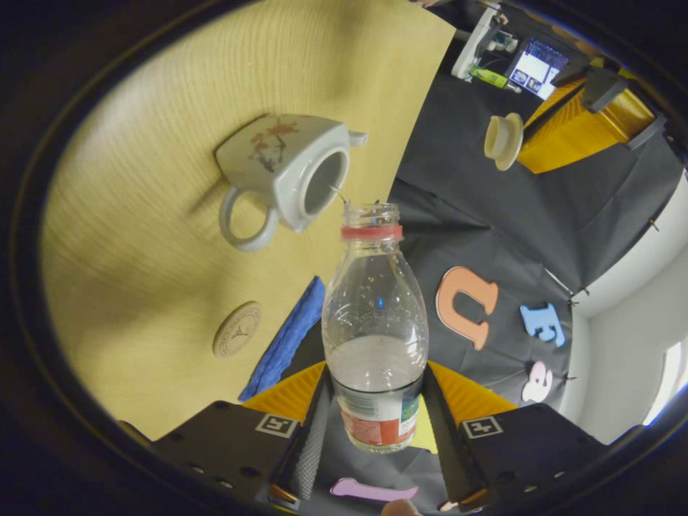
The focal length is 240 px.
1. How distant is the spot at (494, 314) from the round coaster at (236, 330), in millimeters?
My estimate is 1005 millimeters.
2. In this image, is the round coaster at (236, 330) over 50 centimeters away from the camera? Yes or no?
no
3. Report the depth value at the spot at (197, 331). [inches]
I'd say 9.2 inches.
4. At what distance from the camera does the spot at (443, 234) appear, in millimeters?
The camera is 973 millimeters from the spot at (443, 234).
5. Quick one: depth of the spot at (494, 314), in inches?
Somewhere near 33.4 inches.
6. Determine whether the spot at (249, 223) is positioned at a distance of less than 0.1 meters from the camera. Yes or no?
no
